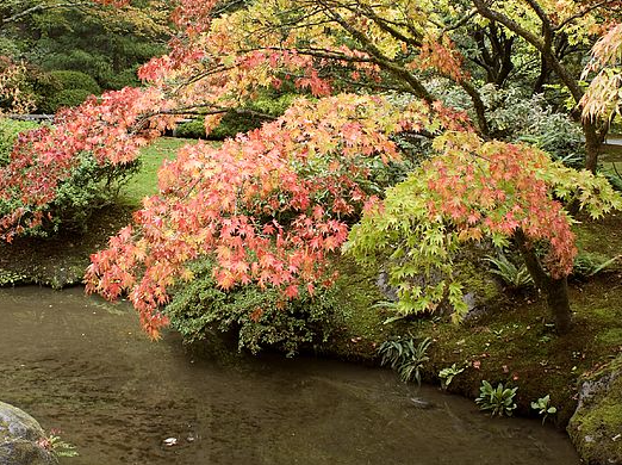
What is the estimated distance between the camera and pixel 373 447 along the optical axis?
5.71m

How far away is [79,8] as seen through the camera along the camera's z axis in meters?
13.6

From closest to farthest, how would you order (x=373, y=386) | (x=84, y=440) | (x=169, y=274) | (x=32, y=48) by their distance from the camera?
(x=169, y=274)
(x=84, y=440)
(x=373, y=386)
(x=32, y=48)

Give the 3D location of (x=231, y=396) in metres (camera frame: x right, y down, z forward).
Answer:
(-0.71, 1.45, 6.56)

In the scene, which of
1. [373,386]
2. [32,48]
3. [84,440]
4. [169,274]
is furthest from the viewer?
[32,48]

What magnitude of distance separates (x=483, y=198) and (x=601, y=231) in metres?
4.06

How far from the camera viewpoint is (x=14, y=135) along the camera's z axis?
10302mm

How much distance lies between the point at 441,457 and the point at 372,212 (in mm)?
1970

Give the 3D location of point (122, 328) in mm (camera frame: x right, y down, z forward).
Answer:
(-2131, 1075, 8195)

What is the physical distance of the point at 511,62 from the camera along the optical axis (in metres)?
11.0

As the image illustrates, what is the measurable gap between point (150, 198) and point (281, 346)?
2.88 m

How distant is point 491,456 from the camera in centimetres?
559

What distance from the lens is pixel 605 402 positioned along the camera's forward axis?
569 cm

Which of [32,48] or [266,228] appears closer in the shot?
[266,228]

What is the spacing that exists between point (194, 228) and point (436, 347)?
3.28m

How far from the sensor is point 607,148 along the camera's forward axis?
1433 cm

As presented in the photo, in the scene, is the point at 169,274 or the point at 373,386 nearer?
the point at 169,274

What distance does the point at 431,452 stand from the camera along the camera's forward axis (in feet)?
18.6

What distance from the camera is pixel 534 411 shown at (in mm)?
6156

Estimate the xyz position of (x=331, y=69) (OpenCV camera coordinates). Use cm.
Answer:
(25, -196, 862)

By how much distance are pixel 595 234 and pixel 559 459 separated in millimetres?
3420

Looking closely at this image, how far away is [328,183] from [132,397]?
2.67 meters
